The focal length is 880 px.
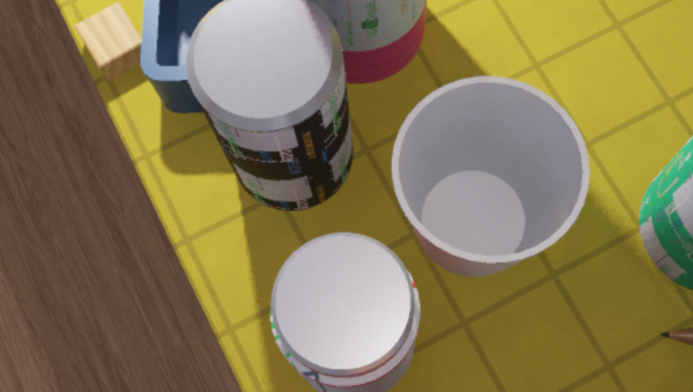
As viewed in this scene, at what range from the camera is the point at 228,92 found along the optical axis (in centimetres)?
36.4

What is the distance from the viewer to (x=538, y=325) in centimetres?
45.0

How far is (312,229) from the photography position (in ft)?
1.548

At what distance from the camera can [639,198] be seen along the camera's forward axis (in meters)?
0.468

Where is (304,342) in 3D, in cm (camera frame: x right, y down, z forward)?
(-1.7, 5.8, 34.7)

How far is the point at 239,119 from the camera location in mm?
362

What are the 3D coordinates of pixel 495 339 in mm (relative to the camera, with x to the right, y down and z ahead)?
(77, 74, 449)

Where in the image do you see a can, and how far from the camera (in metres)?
(274, 96), 0.363 metres

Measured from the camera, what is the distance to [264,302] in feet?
1.513

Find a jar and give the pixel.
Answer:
(346, 315)

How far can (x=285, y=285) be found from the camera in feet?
1.162

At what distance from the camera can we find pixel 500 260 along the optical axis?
372 millimetres
